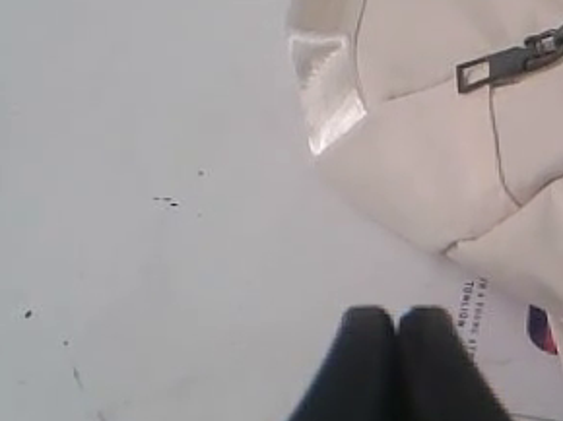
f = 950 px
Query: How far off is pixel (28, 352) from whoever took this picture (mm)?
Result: 264 mm
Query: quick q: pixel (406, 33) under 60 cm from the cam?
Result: Yep
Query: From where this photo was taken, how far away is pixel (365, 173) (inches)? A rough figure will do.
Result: 11 in
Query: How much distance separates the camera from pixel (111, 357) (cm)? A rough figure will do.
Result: 26 cm
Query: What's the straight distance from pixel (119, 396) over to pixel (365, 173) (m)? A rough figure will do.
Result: 0.09 m
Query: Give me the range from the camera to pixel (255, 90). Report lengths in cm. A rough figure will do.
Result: 33 cm
